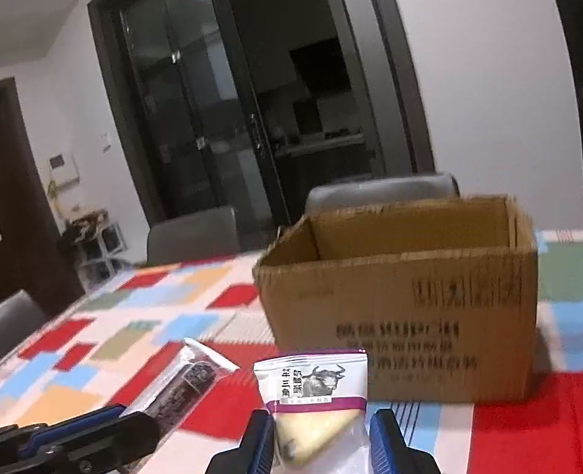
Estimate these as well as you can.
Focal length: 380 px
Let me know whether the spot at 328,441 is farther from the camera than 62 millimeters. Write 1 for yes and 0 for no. 1
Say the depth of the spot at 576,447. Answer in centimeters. 19.9 centimeters
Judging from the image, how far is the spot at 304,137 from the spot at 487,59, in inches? 117.8 inches
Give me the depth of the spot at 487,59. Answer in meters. 1.135 meters
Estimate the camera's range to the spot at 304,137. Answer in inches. 159.4 inches
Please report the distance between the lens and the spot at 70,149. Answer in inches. 85.6 inches
